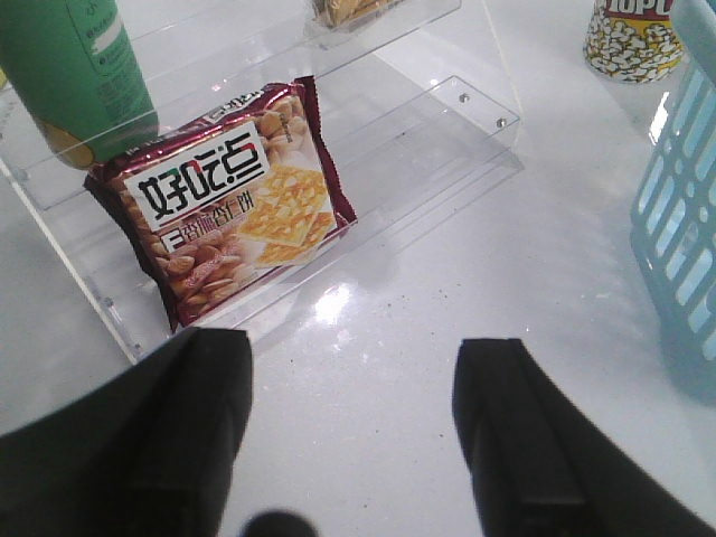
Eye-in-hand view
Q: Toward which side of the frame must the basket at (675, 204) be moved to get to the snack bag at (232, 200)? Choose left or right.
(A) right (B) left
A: (B)
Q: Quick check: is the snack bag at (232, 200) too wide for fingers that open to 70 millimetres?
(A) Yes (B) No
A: (A)
